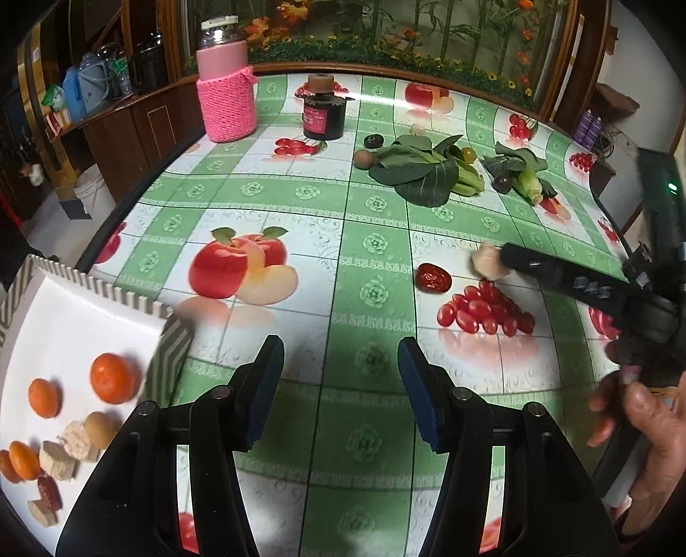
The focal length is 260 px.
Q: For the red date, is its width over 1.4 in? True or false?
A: false
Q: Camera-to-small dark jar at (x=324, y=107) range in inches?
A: 11.1
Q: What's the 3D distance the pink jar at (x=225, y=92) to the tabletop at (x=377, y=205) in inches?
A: 9.7
